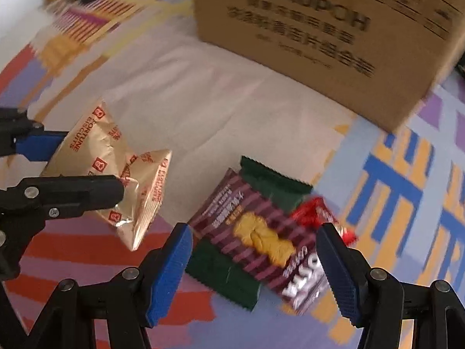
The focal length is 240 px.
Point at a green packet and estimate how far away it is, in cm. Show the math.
Pixel: (286, 191)
Edges: (239, 173), (302, 201)
Size in pixels = √((302 − 239)² + (201 − 173)²) = 69 px
Actual size ≈ 4.6 cm
Distance = focal length × actual size / size in pixels = 240 × 4.6 / 69 = 16.0 cm
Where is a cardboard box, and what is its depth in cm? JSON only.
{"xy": [337, 4], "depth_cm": 12.3}
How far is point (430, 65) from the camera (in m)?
0.113
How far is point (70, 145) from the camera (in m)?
0.098
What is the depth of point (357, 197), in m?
0.164
